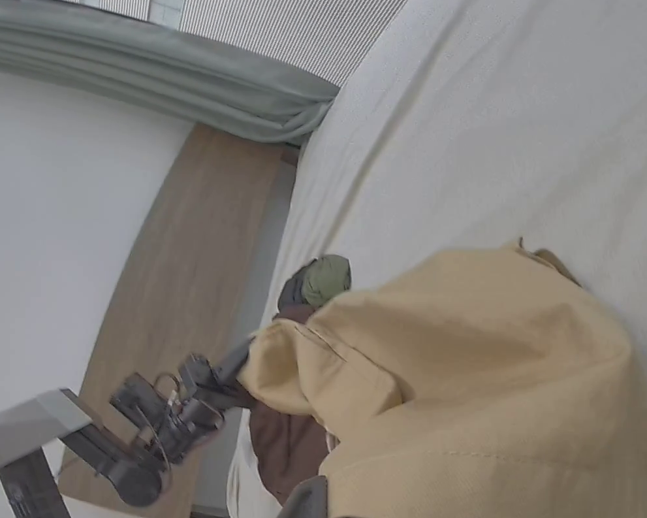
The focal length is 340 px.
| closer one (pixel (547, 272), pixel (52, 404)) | pixel (547, 272) |
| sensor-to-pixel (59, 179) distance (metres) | 1.067 |
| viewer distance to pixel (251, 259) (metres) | 1.172 |
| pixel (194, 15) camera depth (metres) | 1.100 |
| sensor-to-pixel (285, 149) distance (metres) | 1.462 |
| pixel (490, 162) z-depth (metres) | 0.336 |
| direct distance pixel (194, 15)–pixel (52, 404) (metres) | 1.351 |
